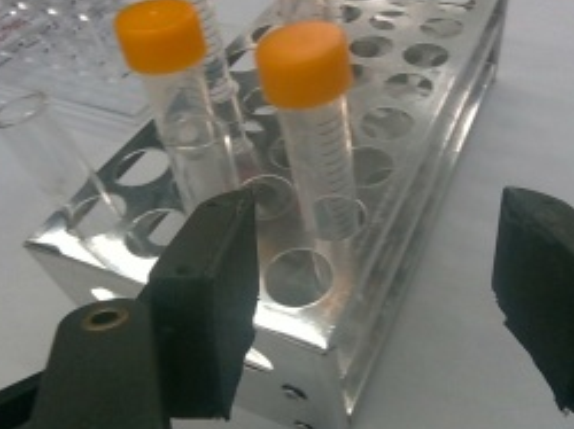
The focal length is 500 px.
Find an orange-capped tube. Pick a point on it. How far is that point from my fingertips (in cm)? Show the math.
Where the fingertips would meet: at (381, 260), depth ≈ 11.2 cm
Orange-capped tube: at (304, 51), depth ≈ 10.7 cm
Ahead = object depth - fingertip depth = 10.7 - 11.2 = -0.5 cm
Right of the fingertips ≈ -1.7 cm
Down from the fingertips ≈ -4.5 cm
Total distance = √(ahead² + right² + down²) = √((-0.5)² + (-1.7)² + (-4.5)²) = 4.8 cm
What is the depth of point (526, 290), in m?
0.09
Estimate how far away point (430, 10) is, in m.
0.23
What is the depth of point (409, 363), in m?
0.20
